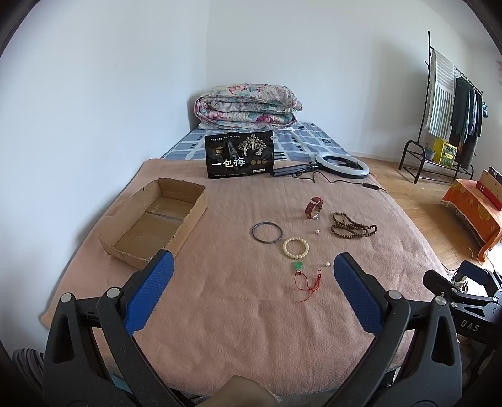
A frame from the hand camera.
(1) For the cardboard box at 159,216 to reach the black snack bag at 232,154, which vertical direction in the image does it need to move?
Solution: up
(2) Looking at the gripper camera image, is the black snack bag at 232,154 narrower than 8.5 cm?
Solution: no
(3) The camera is staying still. Which way should the cardboard box at 159,216 move so it's centred from side to side in the photo?
Solution: right
